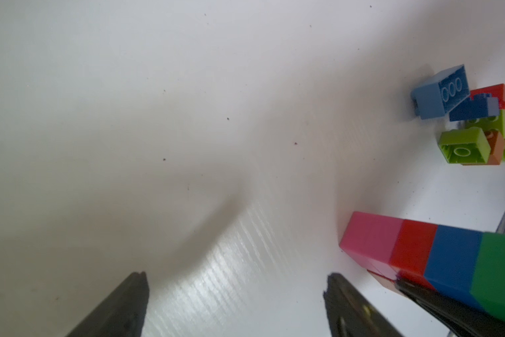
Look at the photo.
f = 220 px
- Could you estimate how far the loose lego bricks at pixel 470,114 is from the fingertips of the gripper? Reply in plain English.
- The gap from the gripper tips to the loose lego bricks at pixel 470,114 is around 12 in.
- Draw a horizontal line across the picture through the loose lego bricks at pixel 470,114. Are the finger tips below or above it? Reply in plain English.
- The finger tips appear below the loose lego bricks at pixel 470,114 in the picture.
